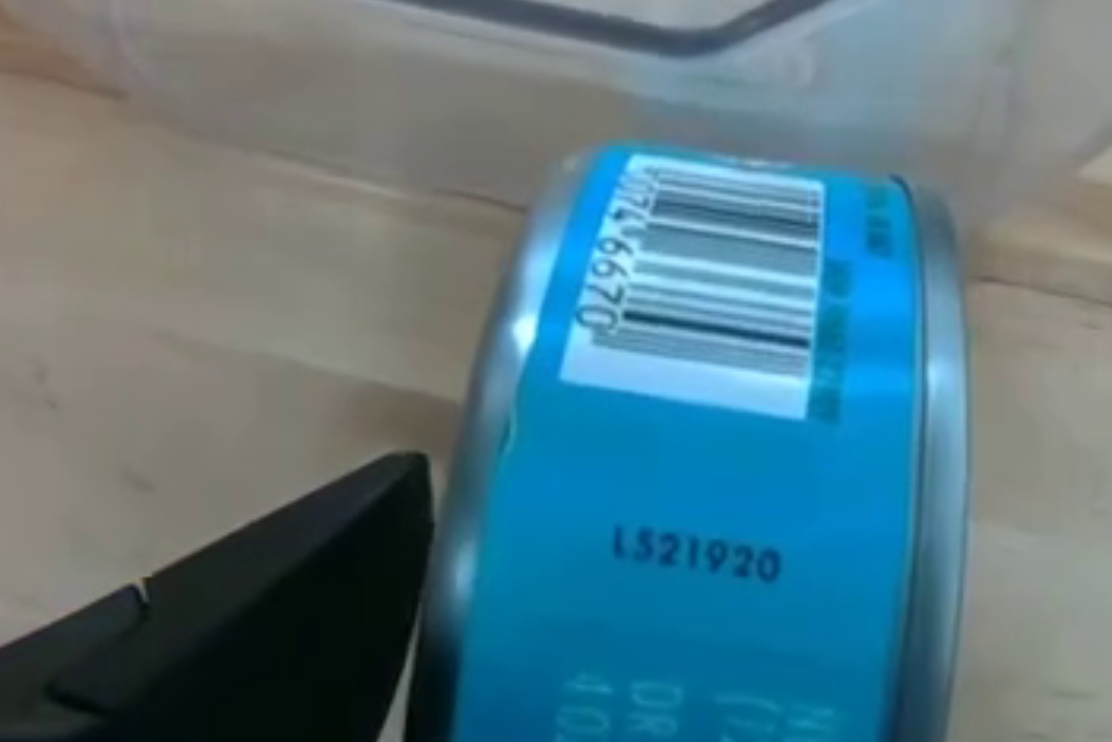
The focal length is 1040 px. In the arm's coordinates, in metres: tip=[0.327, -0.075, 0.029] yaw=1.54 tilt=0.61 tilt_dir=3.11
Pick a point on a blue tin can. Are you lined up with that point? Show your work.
Blue tin can: at (711, 527)
Going straight down, the gripper lands at: (800, 503)
Gap right in the image ≈ -0.010 m
Gap up in the image ≈ -0.005 m
Image right, in the arm's axes = (cos(yaw), sin(yaw)) = (cos(1.54), sin(1.54)) = (0.031, 1.000)
Image up, in the arm's axes = (-sin(yaw), cos(yaw)) = (-1.000, 0.031)
Move = gap right × image right + gap up × image up = -0.010 × (0.031, 1.000) + (-0.005) × (-1.000, 0.031) = (0.005, -0.010) m
Target = tip + move = (0.327, -0.075) + (0.005, -0.010) = (0.332, -0.085) m
Distance to move = √(0.005² + (-0.010)²) = 0.011 m
Lined up (within 0.02 m)? 0.011 < 0.02, so yes
